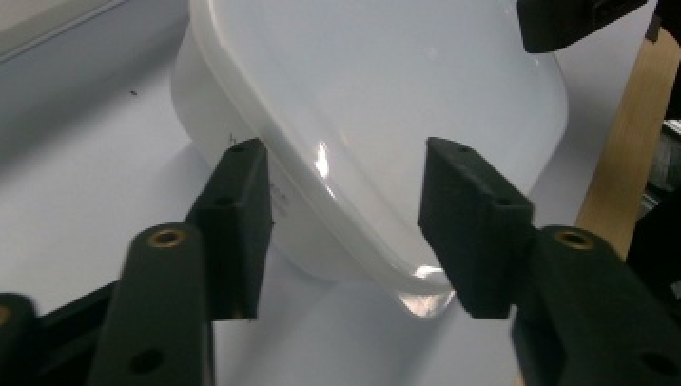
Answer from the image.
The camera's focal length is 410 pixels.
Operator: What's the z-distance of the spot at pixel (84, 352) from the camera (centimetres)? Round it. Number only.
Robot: 6
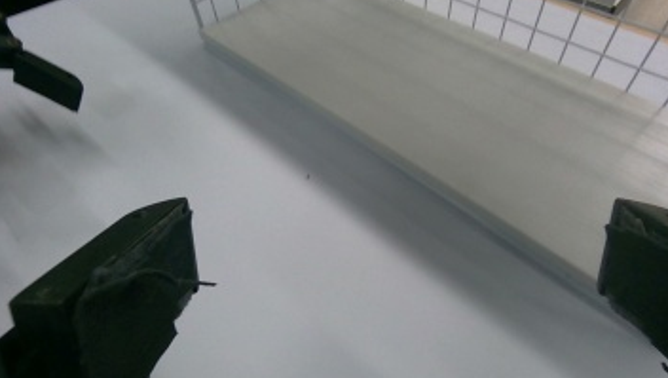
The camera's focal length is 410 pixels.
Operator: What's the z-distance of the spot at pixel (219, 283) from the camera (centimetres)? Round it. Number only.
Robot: 23
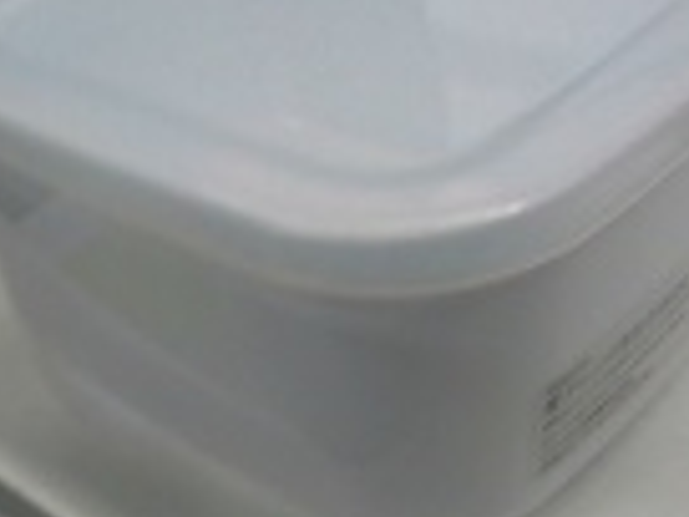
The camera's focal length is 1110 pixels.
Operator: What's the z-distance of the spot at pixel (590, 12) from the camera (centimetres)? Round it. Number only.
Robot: 17
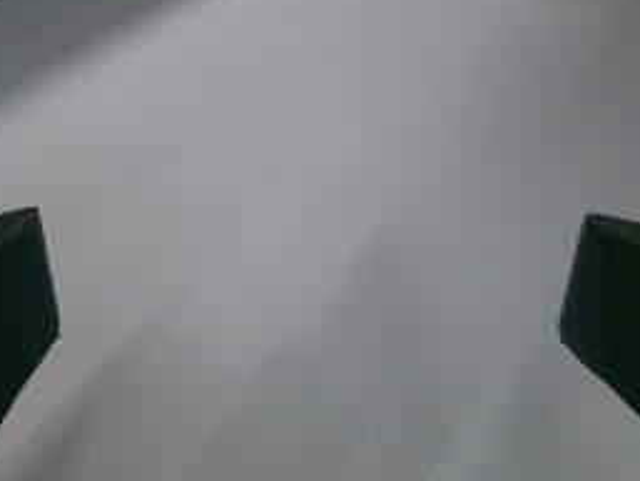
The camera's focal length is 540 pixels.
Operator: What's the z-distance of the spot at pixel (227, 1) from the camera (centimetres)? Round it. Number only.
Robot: 20
